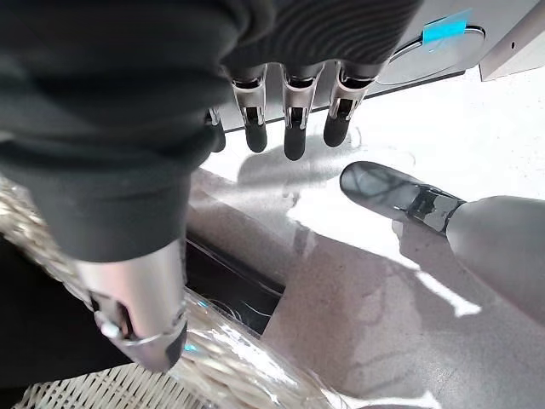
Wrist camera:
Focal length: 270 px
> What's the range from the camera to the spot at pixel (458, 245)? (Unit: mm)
239 millimetres
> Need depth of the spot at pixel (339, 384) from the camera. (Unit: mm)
447 millimetres
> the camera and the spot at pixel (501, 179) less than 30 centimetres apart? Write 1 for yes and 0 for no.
0
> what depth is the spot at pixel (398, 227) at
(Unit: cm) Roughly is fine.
42 centimetres
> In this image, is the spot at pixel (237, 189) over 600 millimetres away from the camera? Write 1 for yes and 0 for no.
0
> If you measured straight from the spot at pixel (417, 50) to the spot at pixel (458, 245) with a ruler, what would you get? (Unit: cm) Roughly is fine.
20 centimetres
